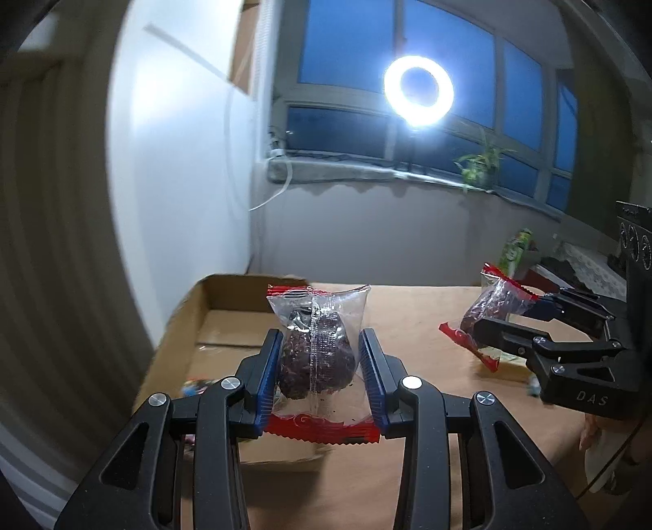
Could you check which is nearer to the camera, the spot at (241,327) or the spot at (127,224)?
The spot at (127,224) is nearer.
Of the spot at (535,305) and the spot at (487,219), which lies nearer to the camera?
The spot at (535,305), by the look of it.
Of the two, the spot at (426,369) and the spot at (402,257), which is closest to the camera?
That would be the spot at (426,369).
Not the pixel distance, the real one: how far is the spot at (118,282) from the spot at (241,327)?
~20.1 centimeters
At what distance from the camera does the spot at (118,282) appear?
The depth is 16.8 centimeters.
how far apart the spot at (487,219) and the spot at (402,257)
Just about 43.6 centimeters.
